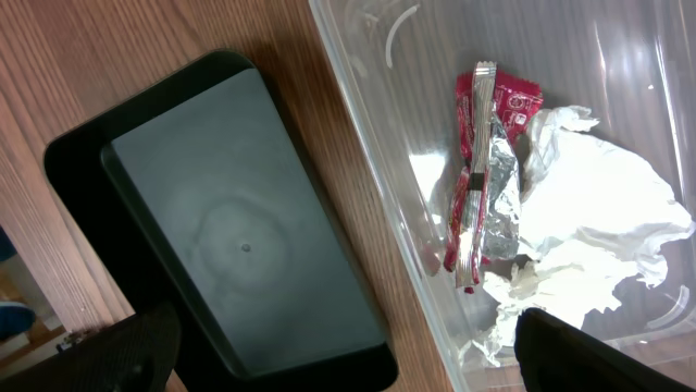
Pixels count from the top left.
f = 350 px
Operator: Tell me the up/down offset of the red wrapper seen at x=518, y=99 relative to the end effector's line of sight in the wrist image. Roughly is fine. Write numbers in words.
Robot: Up by three centimetres
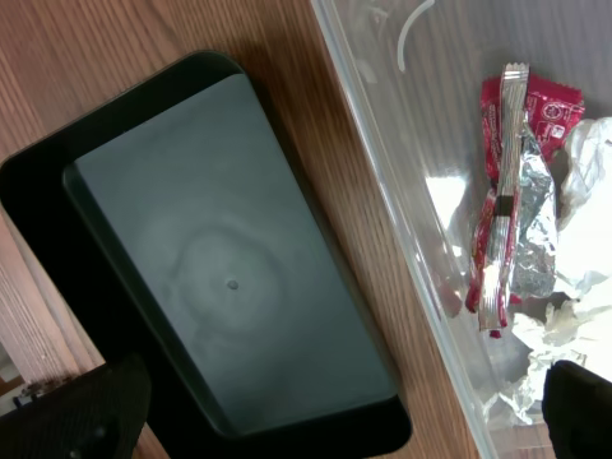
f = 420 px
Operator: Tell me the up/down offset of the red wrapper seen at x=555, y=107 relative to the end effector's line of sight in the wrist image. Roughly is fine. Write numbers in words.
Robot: Up by four centimetres
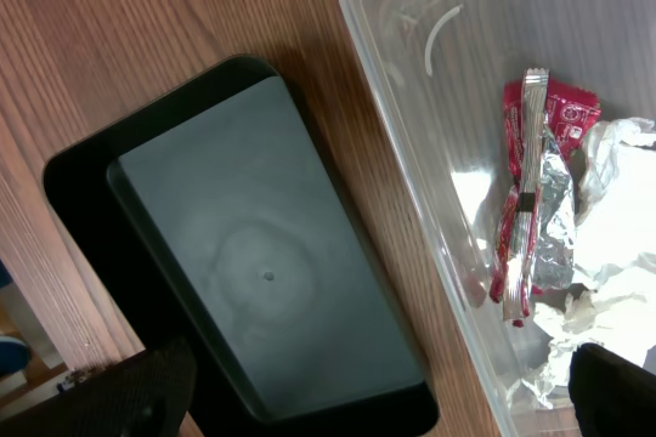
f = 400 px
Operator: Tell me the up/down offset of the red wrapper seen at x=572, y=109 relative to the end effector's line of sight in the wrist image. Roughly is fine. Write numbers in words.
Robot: Up by three centimetres
